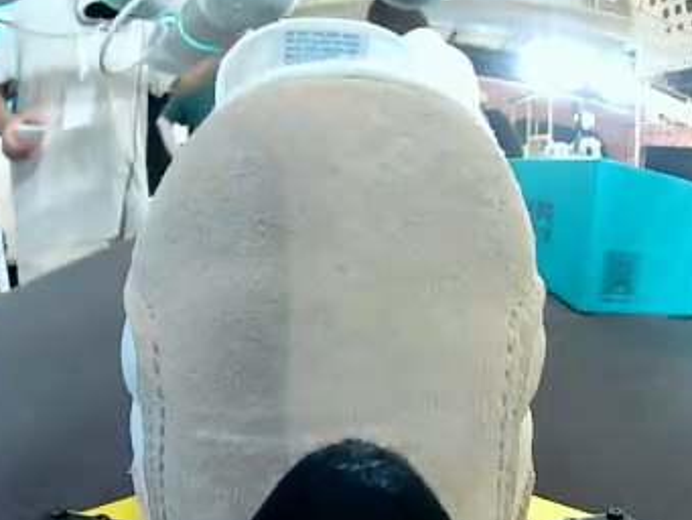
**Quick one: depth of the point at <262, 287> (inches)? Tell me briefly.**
Depth: 2.4 in.

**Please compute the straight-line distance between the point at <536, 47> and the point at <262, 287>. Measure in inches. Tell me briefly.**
Roughly 257.3 in in a straight line.

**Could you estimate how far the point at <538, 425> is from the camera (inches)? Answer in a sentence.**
Its depth is about 7.0 in.

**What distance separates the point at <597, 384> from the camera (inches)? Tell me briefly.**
Roughly 8.4 in.

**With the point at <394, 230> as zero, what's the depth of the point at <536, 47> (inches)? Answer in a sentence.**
The point at <536, 47> is farther by 199.7 in.

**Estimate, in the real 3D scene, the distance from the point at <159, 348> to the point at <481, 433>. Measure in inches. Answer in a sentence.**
My estimate is 2.1 in.

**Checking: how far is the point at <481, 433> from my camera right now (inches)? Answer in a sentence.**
The depth is 2.5 in.

